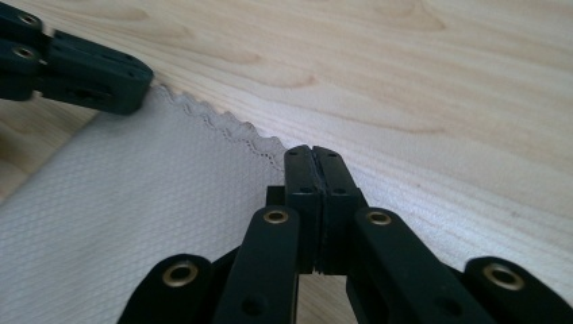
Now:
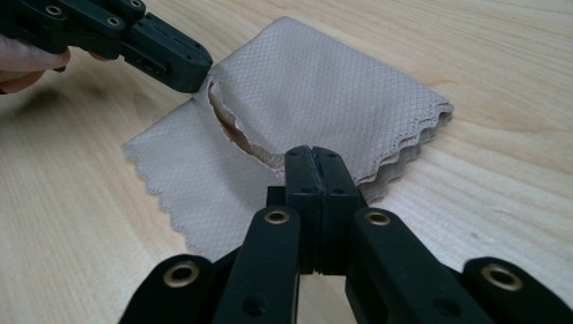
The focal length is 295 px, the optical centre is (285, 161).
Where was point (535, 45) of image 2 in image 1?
hidden
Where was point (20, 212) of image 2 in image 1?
out of view
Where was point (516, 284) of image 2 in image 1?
on the gripper
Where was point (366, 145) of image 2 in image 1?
out of view
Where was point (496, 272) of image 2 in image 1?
on the gripper
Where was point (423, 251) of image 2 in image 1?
on the gripper
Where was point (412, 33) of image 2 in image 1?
[190, 174]
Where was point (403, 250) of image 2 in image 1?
on the gripper
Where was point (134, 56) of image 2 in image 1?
moved
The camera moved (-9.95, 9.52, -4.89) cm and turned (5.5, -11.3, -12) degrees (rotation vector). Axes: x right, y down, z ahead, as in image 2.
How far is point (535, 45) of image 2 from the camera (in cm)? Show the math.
Same point in image 1: hidden, so can't triangulate
Estimated depth: about 16.5 cm
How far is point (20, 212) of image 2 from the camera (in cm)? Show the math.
Same point in image 1: out of view, so can't triangulate
Estimated depth: about 16.6 cm
